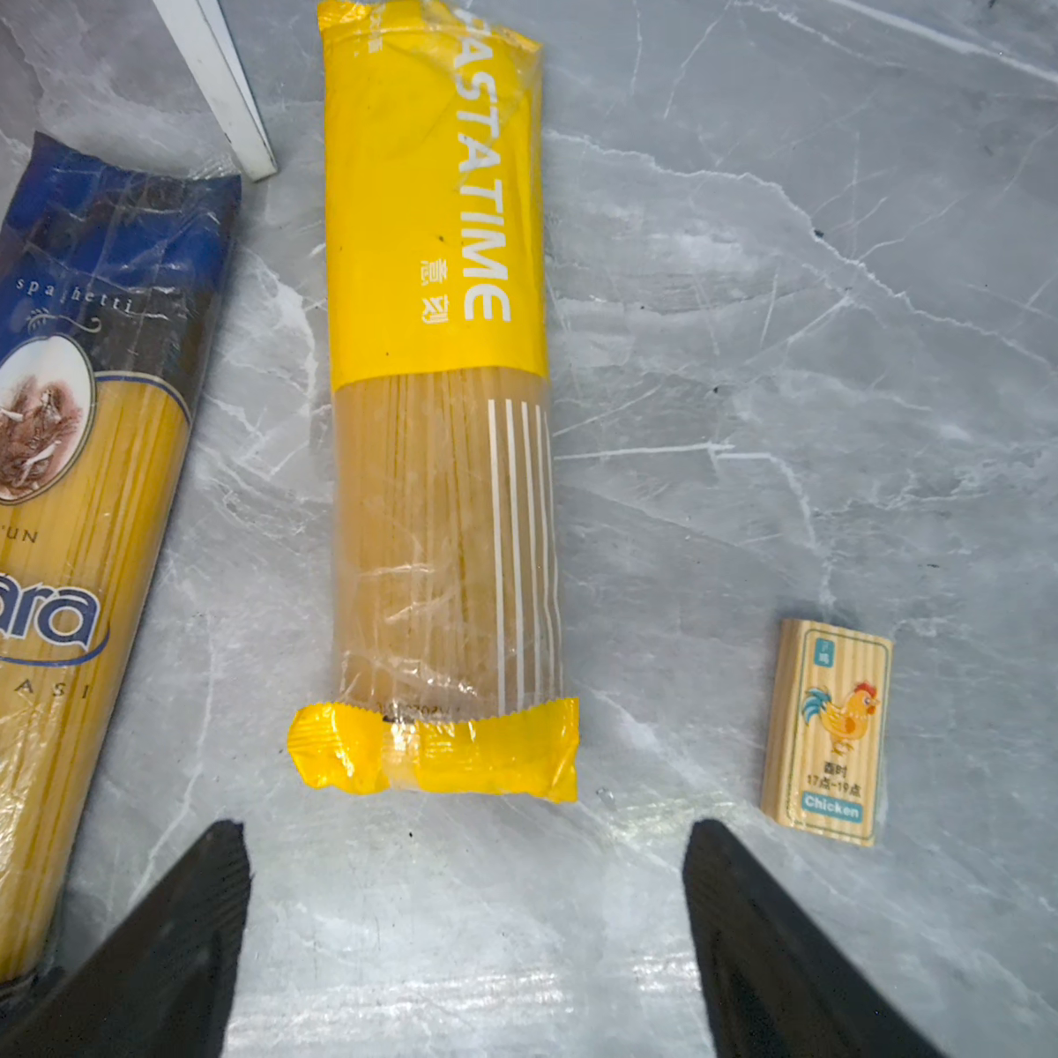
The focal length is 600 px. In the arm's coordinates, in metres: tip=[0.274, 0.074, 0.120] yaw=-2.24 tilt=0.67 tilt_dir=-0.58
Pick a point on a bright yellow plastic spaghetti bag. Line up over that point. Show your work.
Bright yellow plastic spaghetti bag: pixel (451, 714)
Going straight down, the gripper lands at: (486, 758)
Error right in the picture ~ -0.010 m
Error up in the picture ~ 0.011 m
Picture right, in the arm's axes = (cos(yaw), sin(yaw)) = (cos(-2.24), sin(-2.24)) = (-0.620, -0.784)
Picture up, in the arm's axes = (-sin(yaw), cos(yaw)) = (0.784, -0.620)
Move = error right * picture right + error up * picture up = -0.010 * (-0.620, -0.784) + 0.011 * (0.784, -0.620) = (0.015, 0.001) m
New position = tip + move = (0.274, 0.074) + (0.015, 0.001) = (0.289, 0.075) m
Distance to move = sqrt(0.015**2 + 0.001**2) = 0.015 m
Already lined up (within 0.02 m)? 0.015 < 0.02, so yes
